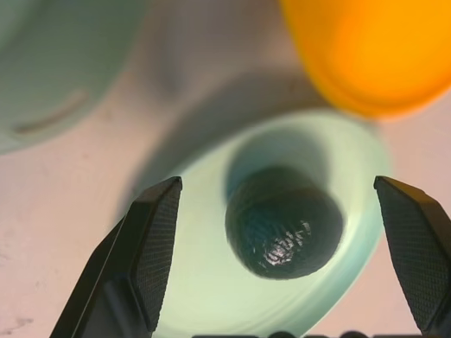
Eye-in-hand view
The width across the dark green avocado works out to 2.4 inches.
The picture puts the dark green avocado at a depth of 6.5 inches.
